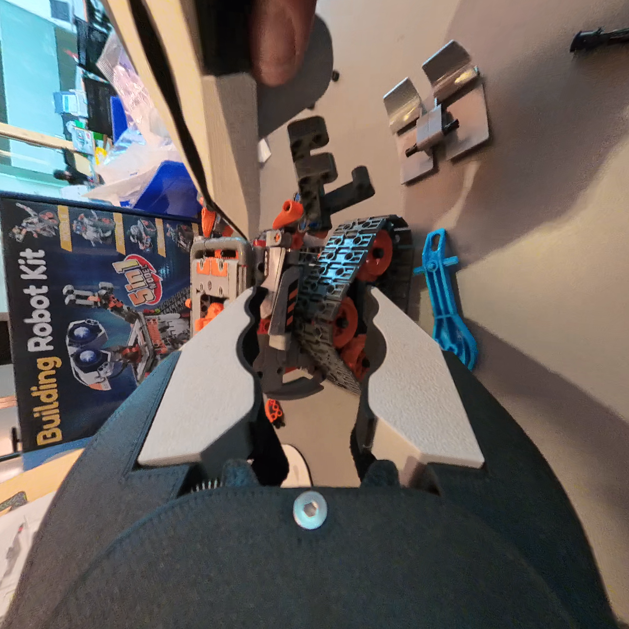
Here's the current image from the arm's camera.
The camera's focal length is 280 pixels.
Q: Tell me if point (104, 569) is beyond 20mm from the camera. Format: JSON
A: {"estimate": true}
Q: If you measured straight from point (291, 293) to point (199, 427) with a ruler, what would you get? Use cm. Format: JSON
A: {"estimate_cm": 10}
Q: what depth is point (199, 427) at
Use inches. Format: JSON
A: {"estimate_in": 3}
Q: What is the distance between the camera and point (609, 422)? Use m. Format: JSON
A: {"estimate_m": 0.13}
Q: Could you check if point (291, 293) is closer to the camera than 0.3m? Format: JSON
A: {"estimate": true}
